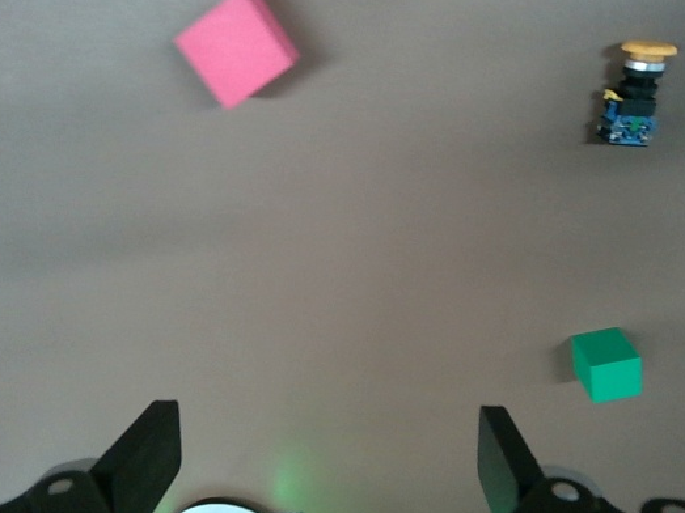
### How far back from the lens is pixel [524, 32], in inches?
15.5 in

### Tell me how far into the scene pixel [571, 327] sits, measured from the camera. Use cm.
52.5 cm

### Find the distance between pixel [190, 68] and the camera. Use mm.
416 mm

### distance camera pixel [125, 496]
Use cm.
12.1 cm

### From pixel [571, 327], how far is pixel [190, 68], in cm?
44.5 cm

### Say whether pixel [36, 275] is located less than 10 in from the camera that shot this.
Nope

